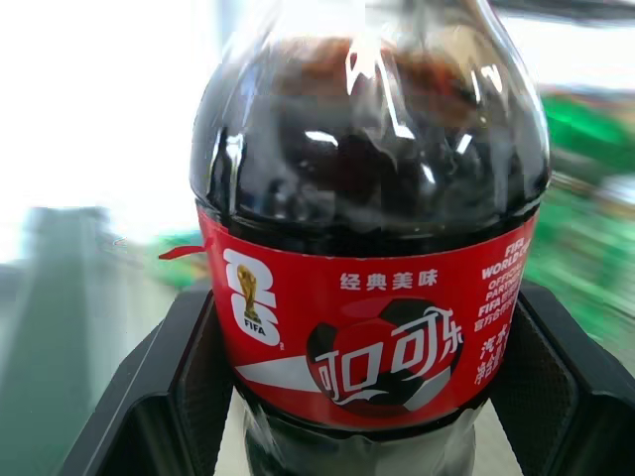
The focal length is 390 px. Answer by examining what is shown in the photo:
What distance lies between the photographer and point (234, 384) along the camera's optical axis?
0.075 m

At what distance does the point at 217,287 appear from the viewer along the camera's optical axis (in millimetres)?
64

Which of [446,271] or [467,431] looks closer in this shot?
[446,271]

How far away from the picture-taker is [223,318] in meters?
0.066

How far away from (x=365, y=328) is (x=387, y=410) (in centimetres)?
1.6

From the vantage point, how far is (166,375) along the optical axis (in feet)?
0.198

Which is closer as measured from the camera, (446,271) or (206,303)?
(446,271)

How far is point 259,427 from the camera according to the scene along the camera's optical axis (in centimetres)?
7.3

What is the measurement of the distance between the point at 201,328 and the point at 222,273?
15 mm

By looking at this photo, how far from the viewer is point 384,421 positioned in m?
0.063

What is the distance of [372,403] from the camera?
61 mm

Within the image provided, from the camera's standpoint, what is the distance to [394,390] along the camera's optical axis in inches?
2.36

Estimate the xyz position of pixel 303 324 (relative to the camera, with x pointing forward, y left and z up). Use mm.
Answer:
(56, 2, -12)

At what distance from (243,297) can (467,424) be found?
0.048 meters

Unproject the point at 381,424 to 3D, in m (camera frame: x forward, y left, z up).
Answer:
(0.063, -0.010, -0.030)

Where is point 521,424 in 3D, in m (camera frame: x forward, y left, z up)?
(0.071, -0.037, -0.034)

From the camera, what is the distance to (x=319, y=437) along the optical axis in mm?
65

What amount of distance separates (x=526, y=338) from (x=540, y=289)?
0.012m
